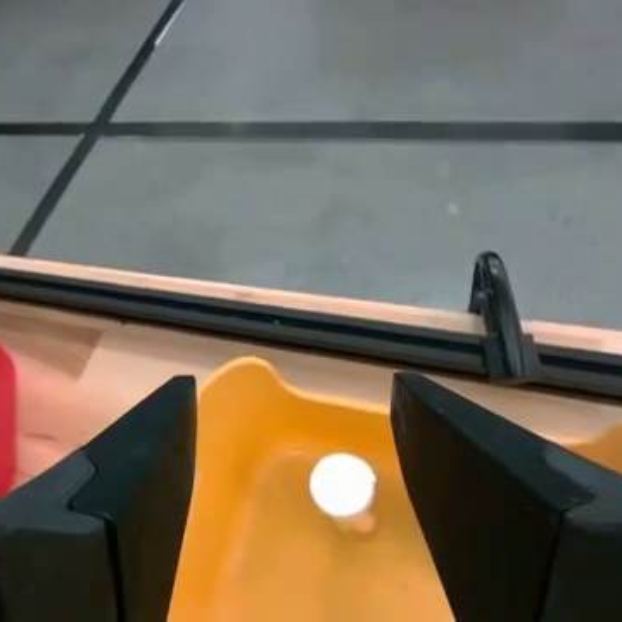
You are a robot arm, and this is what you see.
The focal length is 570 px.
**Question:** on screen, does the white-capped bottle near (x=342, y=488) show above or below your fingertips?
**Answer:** below

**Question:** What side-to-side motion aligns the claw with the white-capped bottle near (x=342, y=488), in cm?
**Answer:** right: 2.7 cm

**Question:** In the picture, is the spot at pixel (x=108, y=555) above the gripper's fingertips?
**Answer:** no

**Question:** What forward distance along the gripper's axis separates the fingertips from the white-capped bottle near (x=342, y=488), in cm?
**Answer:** approx. 9.8 cm

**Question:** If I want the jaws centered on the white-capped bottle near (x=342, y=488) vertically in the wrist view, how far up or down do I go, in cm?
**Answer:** down: 9.7 cm

